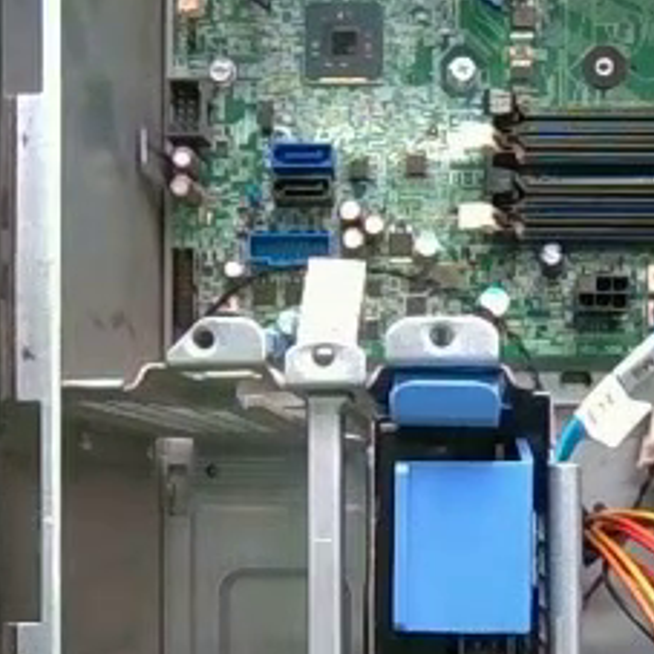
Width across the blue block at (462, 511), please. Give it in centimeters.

Approx. 2.1cm

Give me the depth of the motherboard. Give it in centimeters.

Approx. 31.5cm

